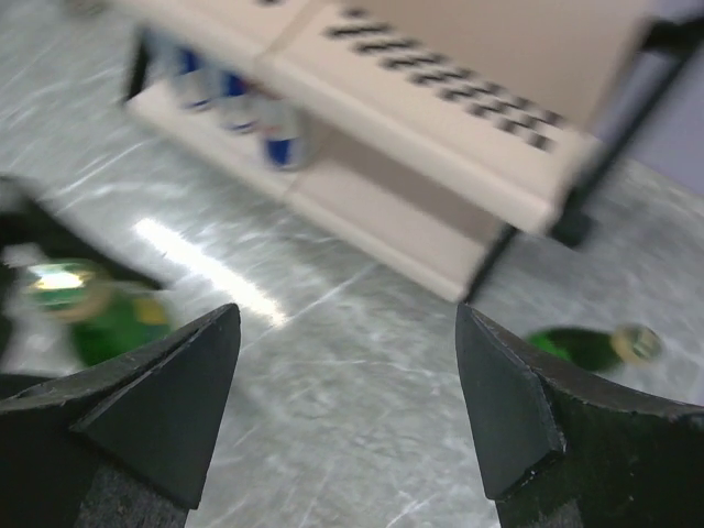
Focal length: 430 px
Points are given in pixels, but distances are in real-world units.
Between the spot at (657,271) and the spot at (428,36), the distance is 42.8 centimetres.
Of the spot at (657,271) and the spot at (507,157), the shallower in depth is the spot at (507,157).
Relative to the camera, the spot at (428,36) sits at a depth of 33.3 centimetres.
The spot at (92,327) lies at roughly 21.4 centimetres from the camera.
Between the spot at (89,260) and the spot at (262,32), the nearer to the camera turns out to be the spot at (89,260).
